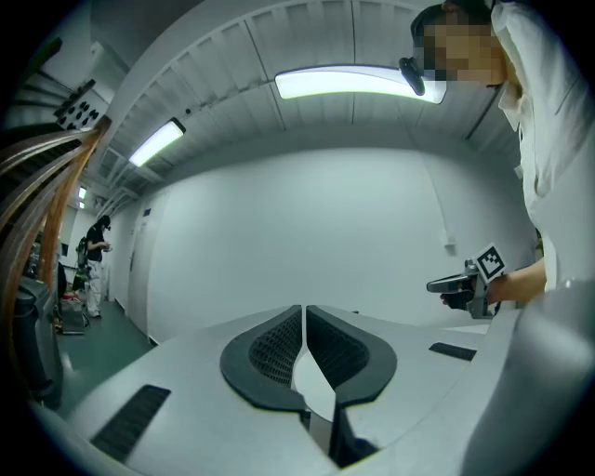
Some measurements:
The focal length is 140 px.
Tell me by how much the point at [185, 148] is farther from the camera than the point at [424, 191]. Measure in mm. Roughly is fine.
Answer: About 568 millimetres.
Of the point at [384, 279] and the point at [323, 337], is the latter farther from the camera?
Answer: No.
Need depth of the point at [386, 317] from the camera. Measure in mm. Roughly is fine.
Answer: About 706 millimetres.
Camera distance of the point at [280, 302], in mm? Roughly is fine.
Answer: About 865 millimetres.
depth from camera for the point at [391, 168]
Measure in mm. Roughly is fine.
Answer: About 950 millimetres.
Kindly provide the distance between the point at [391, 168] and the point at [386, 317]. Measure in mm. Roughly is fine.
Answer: About 1092 millimetres.
